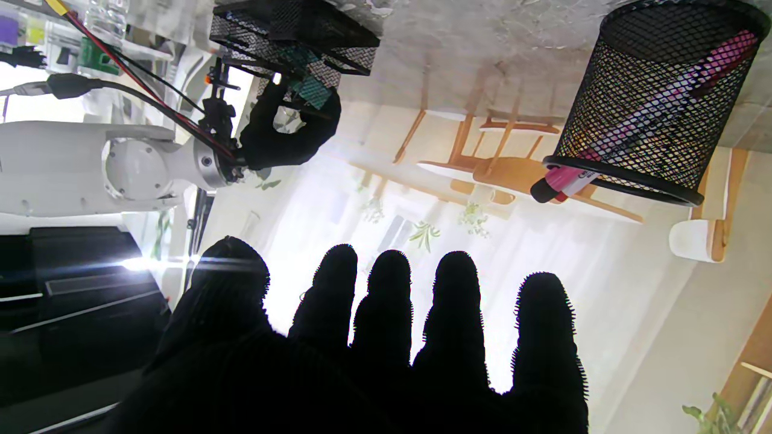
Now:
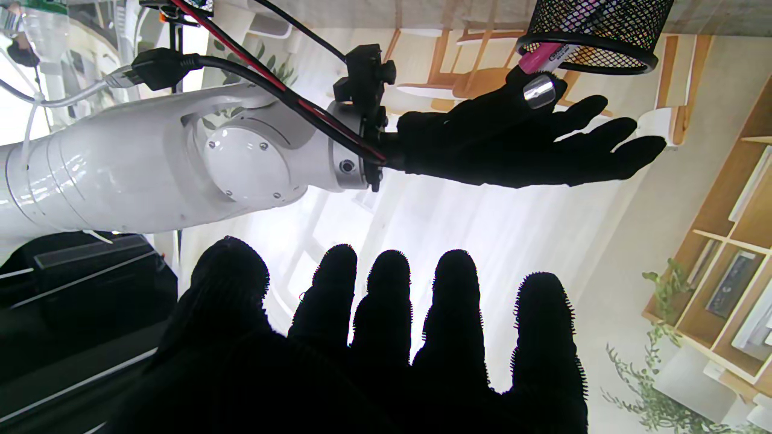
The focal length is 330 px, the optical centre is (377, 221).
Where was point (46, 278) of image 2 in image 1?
[50, 306]
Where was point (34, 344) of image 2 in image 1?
[23, 374]
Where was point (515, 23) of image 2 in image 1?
[538, 117]
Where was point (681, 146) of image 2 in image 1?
[721, 263]
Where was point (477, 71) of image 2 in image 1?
[498, 158]
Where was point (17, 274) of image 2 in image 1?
[25, 298]
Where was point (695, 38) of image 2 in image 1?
[730, 151]
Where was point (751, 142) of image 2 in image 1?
out of view
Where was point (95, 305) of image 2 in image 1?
[92, 340]
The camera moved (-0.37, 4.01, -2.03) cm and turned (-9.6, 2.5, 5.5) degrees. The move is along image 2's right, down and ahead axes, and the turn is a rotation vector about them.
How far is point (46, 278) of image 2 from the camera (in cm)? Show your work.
In image 1: (50, 306)
Lens distortion: small
Corrected for the turn = (50, 306) rotated by (9.6, -2.5, -5.5) degrees = (40, 283)
Shift in x = 40 − 46 = -6 px, too small to triangulate
Depth ≈ 260.2 cm
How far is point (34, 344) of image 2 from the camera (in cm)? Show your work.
In image 1: (23, 374)
Lens distortion: too large to triangulate
Depth ≈ 233.0 cm
